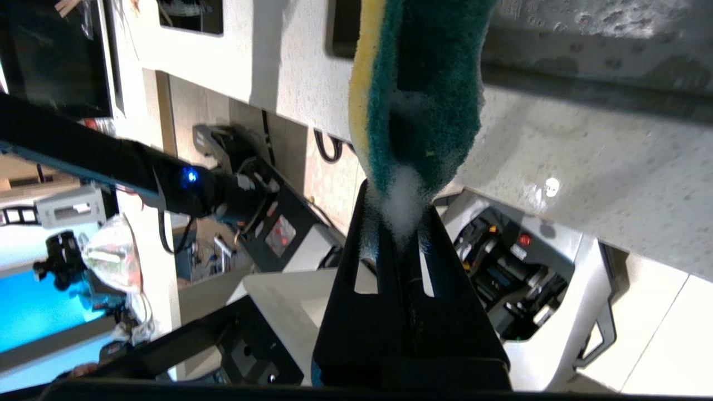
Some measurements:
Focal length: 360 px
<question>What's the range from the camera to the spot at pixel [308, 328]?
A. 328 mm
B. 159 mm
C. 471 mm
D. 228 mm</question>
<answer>A. 328 mm</answer>
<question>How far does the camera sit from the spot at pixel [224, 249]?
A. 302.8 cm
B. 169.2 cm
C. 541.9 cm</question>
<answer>A. 302.8 cm</answer>
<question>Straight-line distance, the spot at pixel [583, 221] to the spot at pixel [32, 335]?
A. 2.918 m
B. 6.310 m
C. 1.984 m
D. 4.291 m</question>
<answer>D. 4.291 m</answer>
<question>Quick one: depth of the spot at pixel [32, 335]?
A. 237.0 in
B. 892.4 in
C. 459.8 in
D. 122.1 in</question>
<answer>D. 122.1 in</answer>
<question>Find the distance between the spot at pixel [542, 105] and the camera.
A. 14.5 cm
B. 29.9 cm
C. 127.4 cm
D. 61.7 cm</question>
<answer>B. 29.9 cm</answer>
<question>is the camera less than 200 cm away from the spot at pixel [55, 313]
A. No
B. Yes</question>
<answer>A. No</answer>
